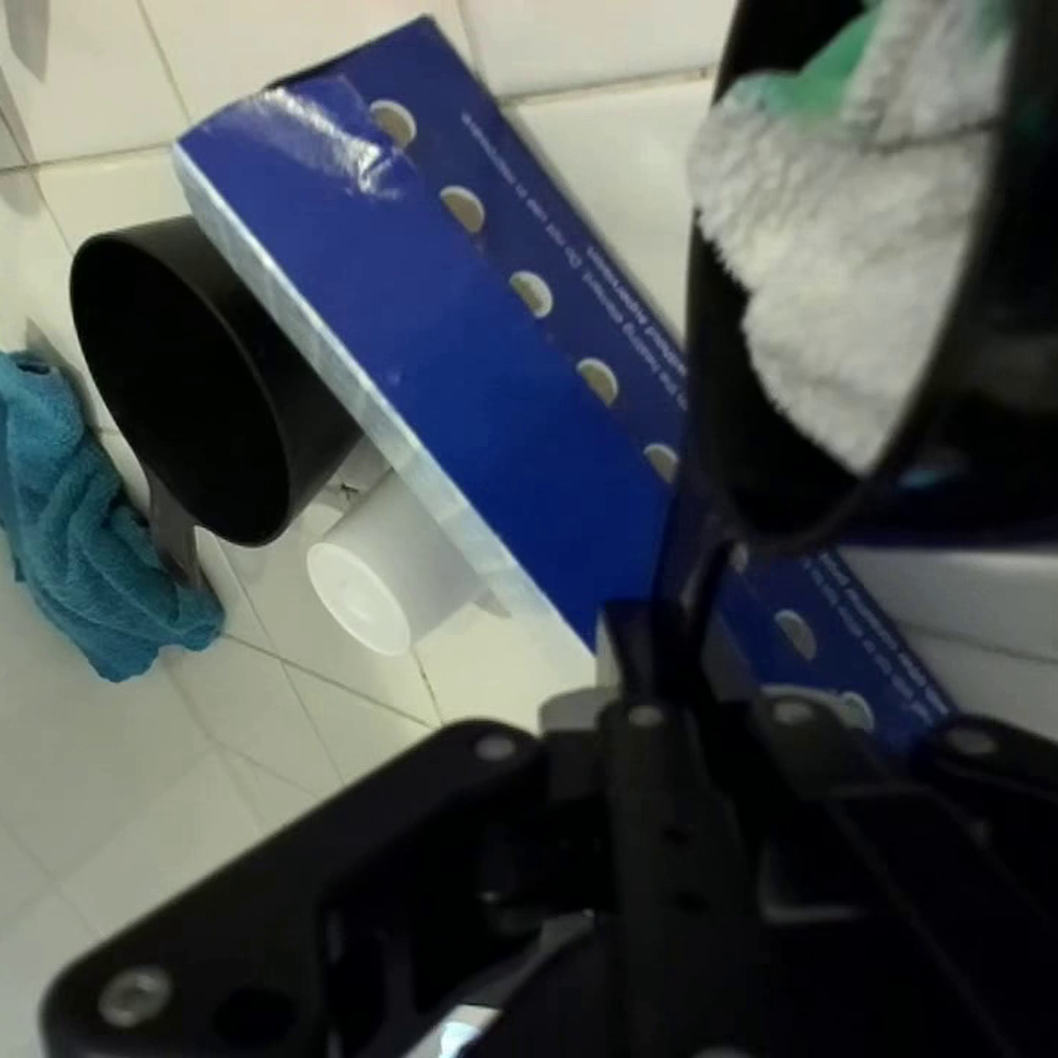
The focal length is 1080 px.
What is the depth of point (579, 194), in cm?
21.3
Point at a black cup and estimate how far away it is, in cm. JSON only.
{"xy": [238, 431], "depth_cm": 34.6}
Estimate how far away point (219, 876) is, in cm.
10.0
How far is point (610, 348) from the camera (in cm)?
20.5
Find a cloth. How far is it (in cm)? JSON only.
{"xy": [108, 597], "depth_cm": 50.6}
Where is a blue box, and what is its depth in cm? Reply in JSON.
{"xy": [382, 284], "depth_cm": 18.8}
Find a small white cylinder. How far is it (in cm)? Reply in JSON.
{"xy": [388, 570], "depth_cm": 27.8}
